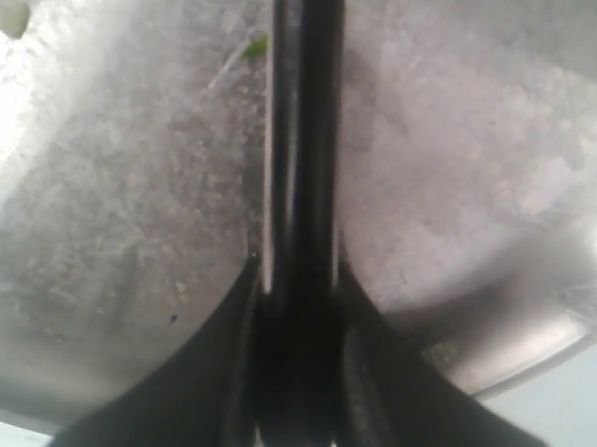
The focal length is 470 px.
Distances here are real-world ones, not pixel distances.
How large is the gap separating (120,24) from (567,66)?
10.3 cm

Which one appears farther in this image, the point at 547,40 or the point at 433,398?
the point at 547,40

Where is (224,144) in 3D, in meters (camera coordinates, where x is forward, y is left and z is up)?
(0.115, 0.018, 0.020)

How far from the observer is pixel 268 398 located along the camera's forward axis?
10.3cm

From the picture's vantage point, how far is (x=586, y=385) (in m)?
0.14

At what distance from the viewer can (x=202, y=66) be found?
107mm

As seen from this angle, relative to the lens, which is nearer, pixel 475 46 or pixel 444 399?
pixel 444 399

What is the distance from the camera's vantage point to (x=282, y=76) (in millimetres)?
101

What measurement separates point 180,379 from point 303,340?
1.40 inches

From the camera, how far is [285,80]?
3.97 inches

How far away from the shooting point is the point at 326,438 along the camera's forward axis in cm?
10.3

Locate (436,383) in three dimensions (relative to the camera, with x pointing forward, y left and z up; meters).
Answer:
(0.072, -0.021, -0.024)

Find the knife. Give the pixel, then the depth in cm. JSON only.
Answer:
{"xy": [306, 112], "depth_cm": 10.1}

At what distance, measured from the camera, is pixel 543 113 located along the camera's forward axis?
114 mm

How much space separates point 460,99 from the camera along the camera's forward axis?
11.2 cm

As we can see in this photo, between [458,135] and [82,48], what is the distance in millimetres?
91

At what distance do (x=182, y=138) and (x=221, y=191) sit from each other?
1.6 cm

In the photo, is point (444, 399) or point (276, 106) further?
point (276, 106)

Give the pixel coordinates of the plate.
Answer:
(138, 186)
